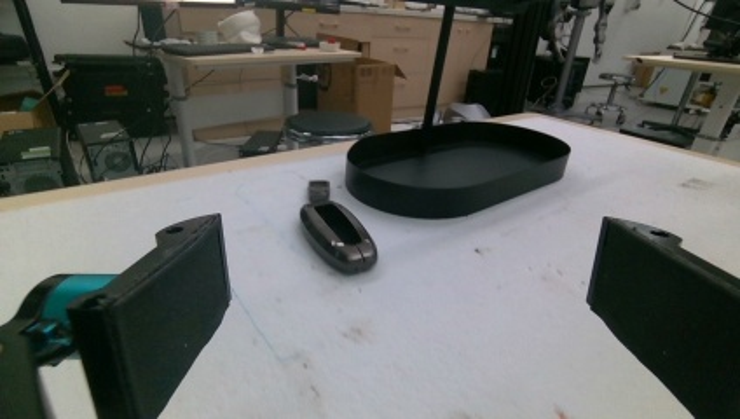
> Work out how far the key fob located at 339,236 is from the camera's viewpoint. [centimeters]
27.3 cm.
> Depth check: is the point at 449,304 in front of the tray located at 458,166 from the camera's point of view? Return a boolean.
True
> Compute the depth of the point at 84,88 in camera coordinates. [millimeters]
That's 2245 mm.
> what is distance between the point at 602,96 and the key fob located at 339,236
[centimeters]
My estimate is 514.0 cm.
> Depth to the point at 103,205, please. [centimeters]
Its depth is about 32.4 cm.
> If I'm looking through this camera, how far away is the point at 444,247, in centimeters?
Estimated at 29.7 cm.
